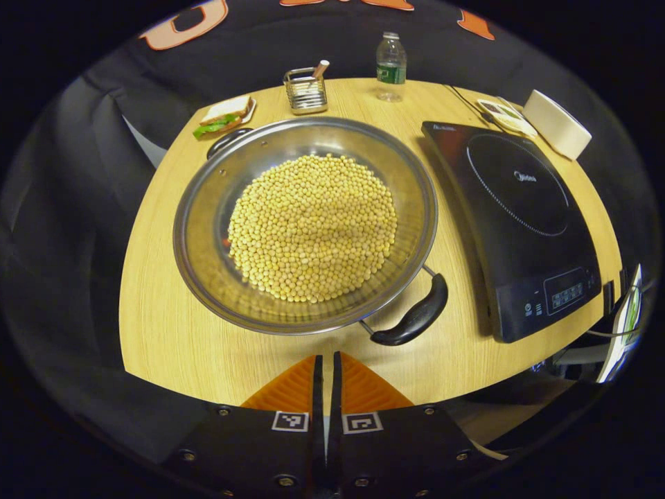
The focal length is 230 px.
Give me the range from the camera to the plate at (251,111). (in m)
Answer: 0.363 m
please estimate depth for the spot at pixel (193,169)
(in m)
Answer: 0.319 m
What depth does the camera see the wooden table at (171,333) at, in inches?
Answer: 8.1 in
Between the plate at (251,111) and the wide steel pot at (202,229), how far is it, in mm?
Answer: 354 mm
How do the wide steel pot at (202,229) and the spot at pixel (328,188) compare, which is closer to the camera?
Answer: the wide steel pot at (202,229)
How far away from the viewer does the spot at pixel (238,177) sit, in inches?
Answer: 9.4 in
